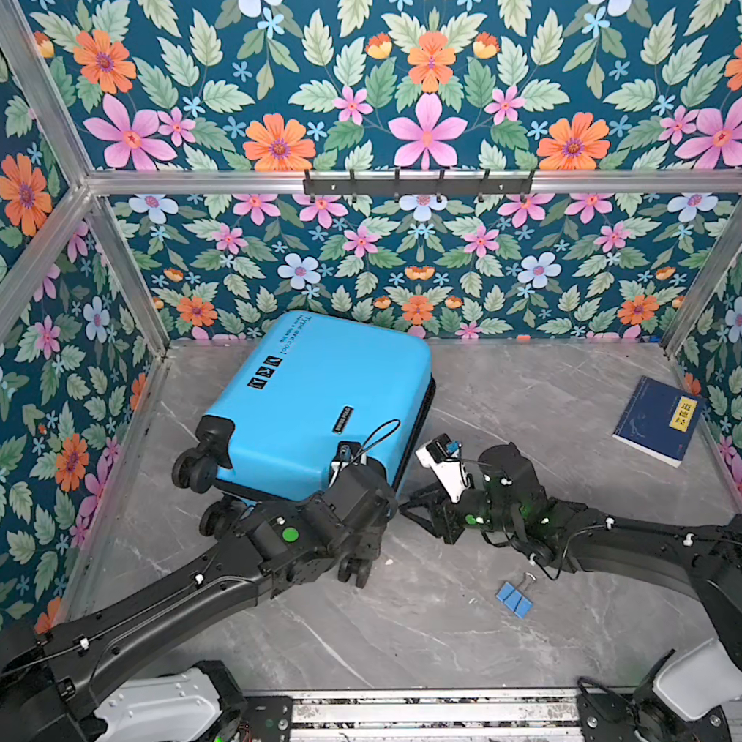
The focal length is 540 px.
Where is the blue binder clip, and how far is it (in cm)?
(516, 598), 84.7 cm
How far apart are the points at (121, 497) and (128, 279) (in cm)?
43.7
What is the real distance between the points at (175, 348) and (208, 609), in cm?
89.3
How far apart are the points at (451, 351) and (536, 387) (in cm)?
20.5
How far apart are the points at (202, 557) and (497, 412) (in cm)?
73.0
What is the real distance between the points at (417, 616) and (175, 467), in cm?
43.9
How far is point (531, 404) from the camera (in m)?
1.12
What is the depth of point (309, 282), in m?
1.13
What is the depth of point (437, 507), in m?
0.75
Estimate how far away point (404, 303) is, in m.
1.18
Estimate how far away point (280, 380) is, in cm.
89.0
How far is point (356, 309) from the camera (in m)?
1.19
